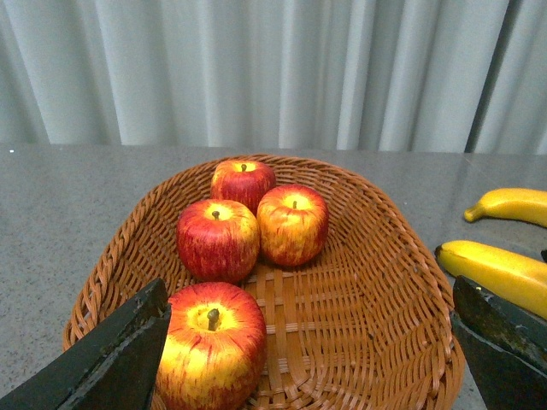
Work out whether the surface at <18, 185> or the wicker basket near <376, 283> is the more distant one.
the surface at <18, 185>
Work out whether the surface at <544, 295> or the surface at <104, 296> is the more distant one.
the surface at <544, 295>
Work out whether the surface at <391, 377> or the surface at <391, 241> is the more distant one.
the surface at <391, 241>
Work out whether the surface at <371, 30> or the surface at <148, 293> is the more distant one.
the surface at <371, 30>
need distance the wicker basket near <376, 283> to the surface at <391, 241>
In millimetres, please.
37 mm
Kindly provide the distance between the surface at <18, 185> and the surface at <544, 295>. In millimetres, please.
643 mm
